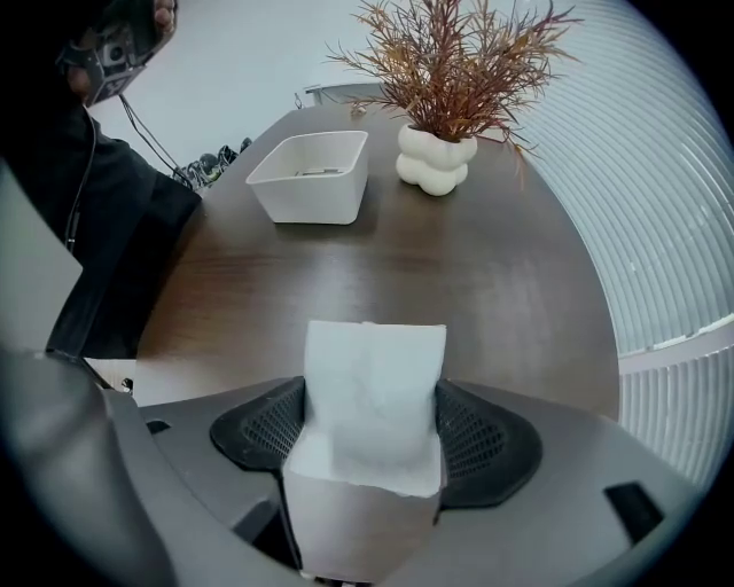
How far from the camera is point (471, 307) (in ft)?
0.553

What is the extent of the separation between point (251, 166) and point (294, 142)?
0.176 m

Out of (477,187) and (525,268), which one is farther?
(477,187)

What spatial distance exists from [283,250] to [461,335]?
0.232 meters

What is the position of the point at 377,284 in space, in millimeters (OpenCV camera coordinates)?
(10, -9, 184)

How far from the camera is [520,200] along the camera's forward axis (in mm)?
231

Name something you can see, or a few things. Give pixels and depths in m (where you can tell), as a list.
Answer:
- holder (306, 189): 0.173 m
- tissues (375, 390)
- white vase (434, 157): 0.180 m

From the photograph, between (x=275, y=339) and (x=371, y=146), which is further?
(x=371, y=146)

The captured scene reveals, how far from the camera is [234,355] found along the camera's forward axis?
0.162 m

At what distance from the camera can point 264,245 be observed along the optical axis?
21.4 cm

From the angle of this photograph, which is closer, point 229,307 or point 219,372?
point 219,372

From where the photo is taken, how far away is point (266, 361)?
0.160 metres

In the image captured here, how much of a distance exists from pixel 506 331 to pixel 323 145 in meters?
0.365

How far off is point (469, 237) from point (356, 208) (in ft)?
0.497

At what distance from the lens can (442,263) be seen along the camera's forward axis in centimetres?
18.9

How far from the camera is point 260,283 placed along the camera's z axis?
0.193 m

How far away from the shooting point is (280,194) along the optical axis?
0.590 feet

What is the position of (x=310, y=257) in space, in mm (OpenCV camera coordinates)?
(-71, -44, 202)
